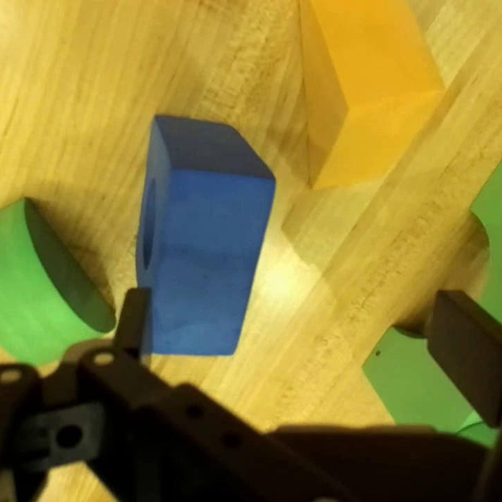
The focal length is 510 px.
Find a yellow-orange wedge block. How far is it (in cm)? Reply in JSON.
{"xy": [374, 84], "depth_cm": 18.9}
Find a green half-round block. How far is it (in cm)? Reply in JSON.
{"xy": [42, 309], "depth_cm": 21.9}
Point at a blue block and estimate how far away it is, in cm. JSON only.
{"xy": [209, 187], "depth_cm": 16.6}
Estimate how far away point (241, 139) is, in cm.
21.0
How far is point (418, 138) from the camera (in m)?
0.253
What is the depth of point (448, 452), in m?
0.090
